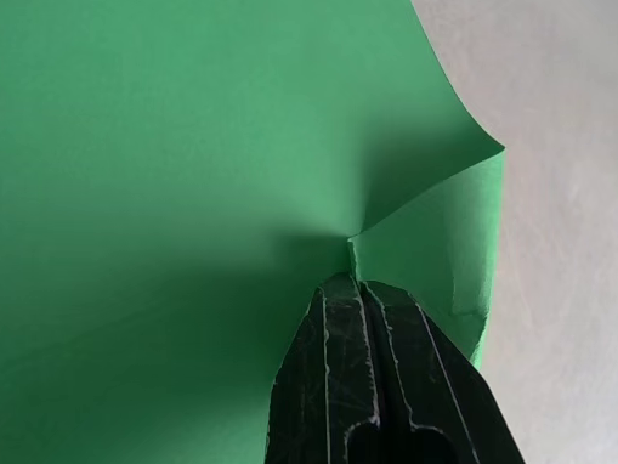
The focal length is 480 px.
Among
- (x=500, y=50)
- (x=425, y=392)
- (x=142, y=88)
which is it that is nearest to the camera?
(x=425, y=392)

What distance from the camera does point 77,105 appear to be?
0.272ft

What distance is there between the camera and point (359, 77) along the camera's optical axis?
11.6cm

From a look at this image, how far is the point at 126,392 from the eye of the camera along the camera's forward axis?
77 mm

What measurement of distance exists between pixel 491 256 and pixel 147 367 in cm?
8.8

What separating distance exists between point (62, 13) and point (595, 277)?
0.174 meters

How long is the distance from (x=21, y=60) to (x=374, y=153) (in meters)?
0.072

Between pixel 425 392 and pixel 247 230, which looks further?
pixel 247 230

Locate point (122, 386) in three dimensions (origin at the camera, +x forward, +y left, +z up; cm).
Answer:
(7.7, 3.0, -2.5)

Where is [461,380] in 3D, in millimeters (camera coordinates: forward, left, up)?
(65, -21, -21)

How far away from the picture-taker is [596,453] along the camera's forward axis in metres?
0.140

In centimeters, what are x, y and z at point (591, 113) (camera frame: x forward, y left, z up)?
(19.4, -11.9, 5.0)

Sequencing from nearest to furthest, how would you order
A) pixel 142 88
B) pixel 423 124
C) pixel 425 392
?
pixel 425 392, pixel 142 88, pixel 423 124

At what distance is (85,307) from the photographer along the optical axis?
0.078 meters

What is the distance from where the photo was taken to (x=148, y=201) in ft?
0.281

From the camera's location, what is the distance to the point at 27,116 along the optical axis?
0.258 feet

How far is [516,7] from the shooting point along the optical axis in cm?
17.7

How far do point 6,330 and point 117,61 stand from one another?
50mm

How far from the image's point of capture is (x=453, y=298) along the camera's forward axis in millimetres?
111

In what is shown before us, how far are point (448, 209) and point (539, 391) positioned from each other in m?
0.061

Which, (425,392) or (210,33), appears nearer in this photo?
(425,392)

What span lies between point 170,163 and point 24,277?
0.101ft

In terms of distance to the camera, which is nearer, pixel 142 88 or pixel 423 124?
pixel 142 88
